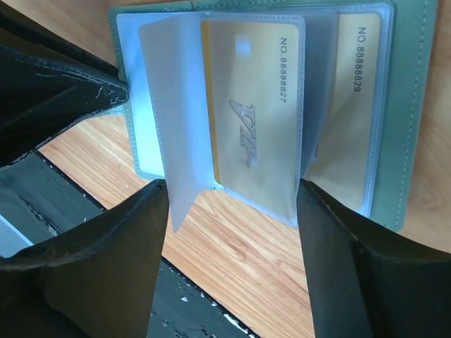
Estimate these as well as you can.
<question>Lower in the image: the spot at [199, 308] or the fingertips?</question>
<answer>the spot at [199, 308]</answer>
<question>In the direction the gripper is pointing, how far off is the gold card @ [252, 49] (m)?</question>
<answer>0.036 m</answer>
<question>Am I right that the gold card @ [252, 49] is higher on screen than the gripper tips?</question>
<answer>yes</answer>
